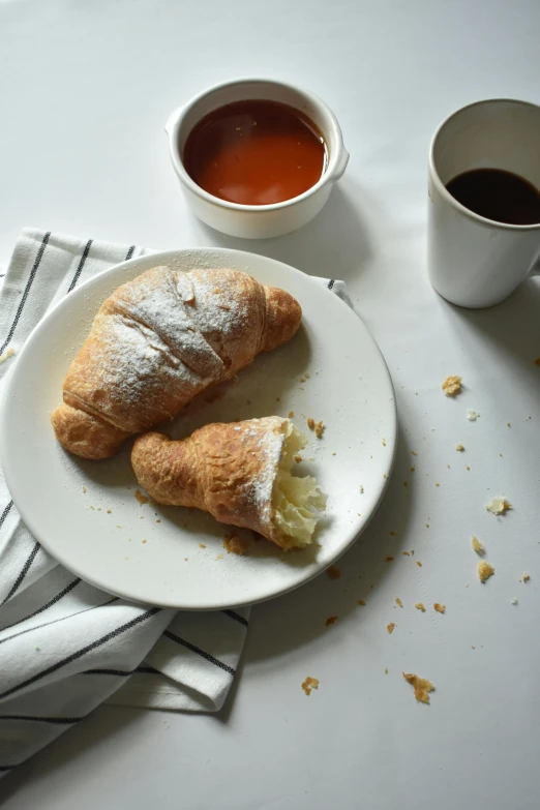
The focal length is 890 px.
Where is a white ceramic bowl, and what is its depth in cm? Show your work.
Location: (261, 213)
Edge pixels: (180, 108), (319, 209)
Span in the image = √((319 − 180)² + (209 − 108)²) = 172 px
Physical span ≈ 9.9 cm
Depth = focal length × physical span ÷ span in the image = 890 × 9.9 ÷ 172 = 51.2 cm
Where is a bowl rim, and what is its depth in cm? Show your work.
Location: (219, 203)
Edge pixels: (170, 143), (346, 149)
Span in the image = √((346 − 170)² + (149 − 143)²) = 176 px
Physical span ≈ 10.0 cm
Depth = focal length × physical span ÷ span in the image = 890 × 10.0 ÷ 176 = 50.6 cm
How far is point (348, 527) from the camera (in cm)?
45.7
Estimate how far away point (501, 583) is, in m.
0.47
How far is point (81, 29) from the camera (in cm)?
61.8
